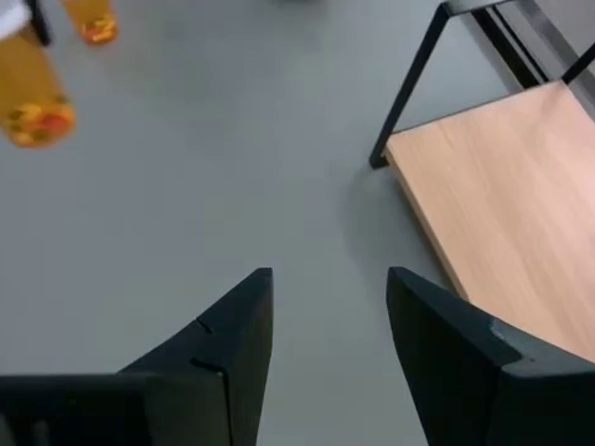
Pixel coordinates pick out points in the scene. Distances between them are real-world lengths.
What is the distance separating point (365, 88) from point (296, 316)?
9.59 inches

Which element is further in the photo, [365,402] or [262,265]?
[262,265]

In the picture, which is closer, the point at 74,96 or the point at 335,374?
the point at 335,374

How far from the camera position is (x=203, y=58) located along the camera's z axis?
41.8 centimetres

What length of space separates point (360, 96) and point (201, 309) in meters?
0.261

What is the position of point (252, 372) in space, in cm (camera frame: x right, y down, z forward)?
(-0.9, 2.9, 7.8)

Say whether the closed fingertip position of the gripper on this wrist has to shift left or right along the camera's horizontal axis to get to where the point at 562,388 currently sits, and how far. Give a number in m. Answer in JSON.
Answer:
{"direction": "right", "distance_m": 0.019}

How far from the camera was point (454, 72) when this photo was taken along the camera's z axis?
1.416 ft

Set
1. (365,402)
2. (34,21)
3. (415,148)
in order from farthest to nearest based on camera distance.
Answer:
(415,148) > (365,402) > (34,21)

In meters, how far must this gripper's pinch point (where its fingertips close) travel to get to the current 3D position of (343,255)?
0.247

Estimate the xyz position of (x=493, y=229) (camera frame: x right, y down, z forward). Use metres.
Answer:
(0.160, 0.005, 0.324)

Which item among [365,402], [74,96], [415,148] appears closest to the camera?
[365,402]

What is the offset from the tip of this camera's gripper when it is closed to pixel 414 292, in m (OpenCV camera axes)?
(0.014, -0.003, -0.023)

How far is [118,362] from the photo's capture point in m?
0.313

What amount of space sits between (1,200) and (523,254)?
0.446 m

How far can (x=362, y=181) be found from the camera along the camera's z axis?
1.246 ft

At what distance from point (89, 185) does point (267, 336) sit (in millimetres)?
331

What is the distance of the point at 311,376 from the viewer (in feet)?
1.043

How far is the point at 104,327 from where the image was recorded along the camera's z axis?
322 mm

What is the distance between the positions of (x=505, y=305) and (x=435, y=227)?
0.255 feet

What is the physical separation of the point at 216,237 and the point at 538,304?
26.5cm

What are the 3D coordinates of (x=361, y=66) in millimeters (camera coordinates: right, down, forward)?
(68, -167, 426)

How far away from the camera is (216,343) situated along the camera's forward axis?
6.6cm

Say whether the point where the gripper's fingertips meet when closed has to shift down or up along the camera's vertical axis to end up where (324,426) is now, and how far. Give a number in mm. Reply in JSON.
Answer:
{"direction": "down", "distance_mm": 138}

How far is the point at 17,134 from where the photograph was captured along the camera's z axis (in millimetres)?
215

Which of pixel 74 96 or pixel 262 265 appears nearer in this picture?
pixel 262 265

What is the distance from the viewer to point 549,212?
13.05 inches
